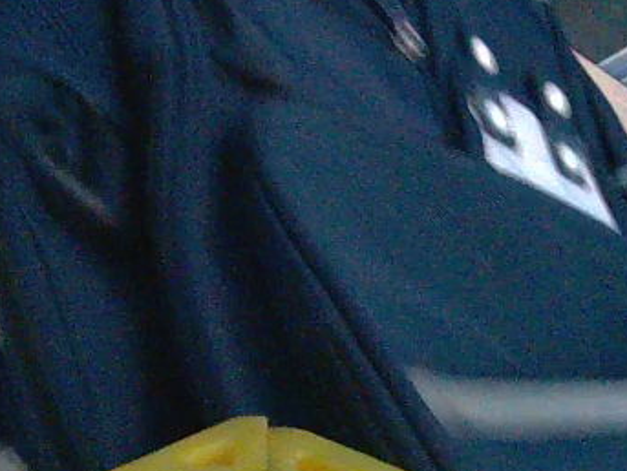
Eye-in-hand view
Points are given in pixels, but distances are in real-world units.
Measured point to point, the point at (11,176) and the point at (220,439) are 87 mm apart.
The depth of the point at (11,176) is 144 mm.
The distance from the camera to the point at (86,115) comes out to 159 mm.
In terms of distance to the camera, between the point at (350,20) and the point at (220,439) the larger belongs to the point at (350,20).
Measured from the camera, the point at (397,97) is 253 mm away.
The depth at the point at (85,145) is 156 mm.
